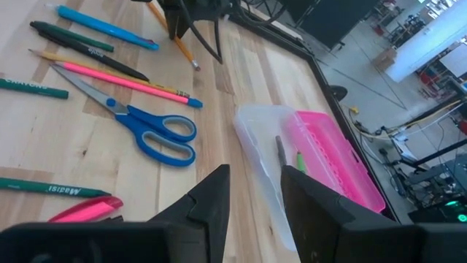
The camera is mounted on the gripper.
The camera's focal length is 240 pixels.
What is the black pen located at <47, 33>'s position relative to the fingertips, in the tool frame?
Answer:
23.5cm left / 6.8cm up / 21.1cm forward
Relative to the gripper, how far over to the left or right is the scissors?
Answer:
11.5cm left
How far in the gripper's pointing direction does the scissors lie beyond the fingertips?
Answer:
17.4cm
